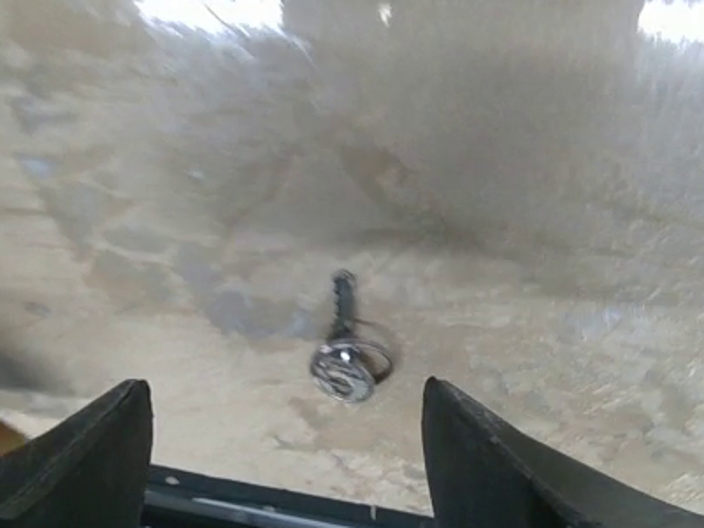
depth at point <466, 371>: 192 mm.
viewer distance to point <487, 463>: 100 mm.
lens-to-point <290, 427> distance: 220 mm.
point <548, 86> distance from viewpoint: 144 mm.
